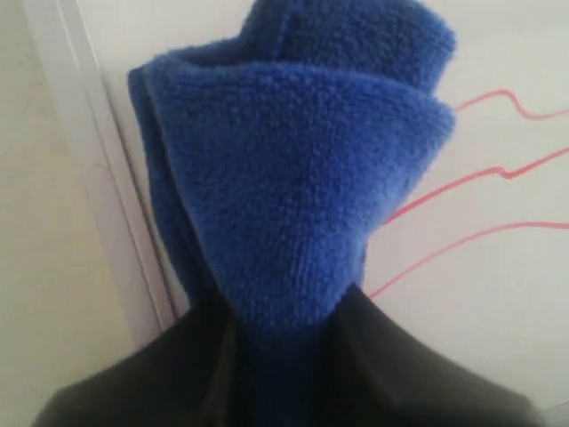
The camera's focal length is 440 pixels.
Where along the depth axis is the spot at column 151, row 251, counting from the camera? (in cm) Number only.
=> 14.3
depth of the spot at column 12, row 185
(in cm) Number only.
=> 13.7
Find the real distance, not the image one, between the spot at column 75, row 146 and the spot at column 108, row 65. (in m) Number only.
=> 0.027
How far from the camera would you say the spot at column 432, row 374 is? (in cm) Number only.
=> 6.5
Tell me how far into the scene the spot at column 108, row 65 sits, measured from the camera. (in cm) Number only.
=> 13.4
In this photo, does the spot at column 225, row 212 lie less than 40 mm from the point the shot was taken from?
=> No.
